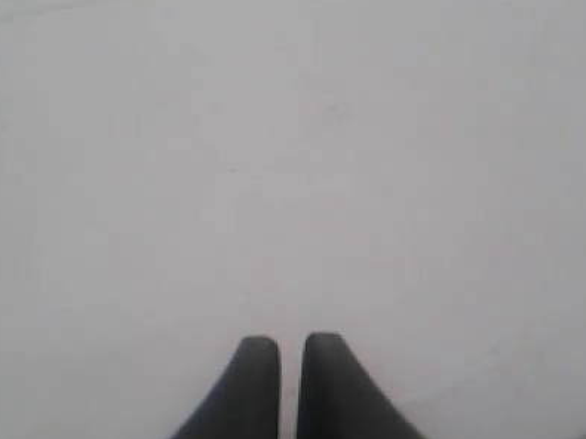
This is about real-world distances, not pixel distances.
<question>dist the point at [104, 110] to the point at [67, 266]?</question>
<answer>8.7 cm</answer>
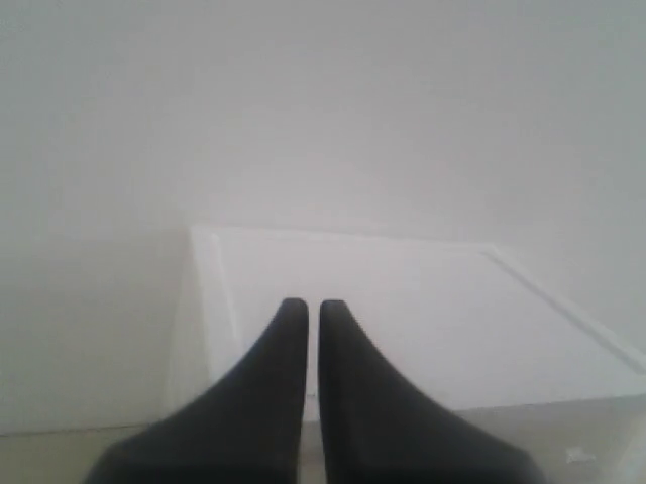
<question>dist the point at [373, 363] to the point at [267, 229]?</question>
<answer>42.0 cm</answer>
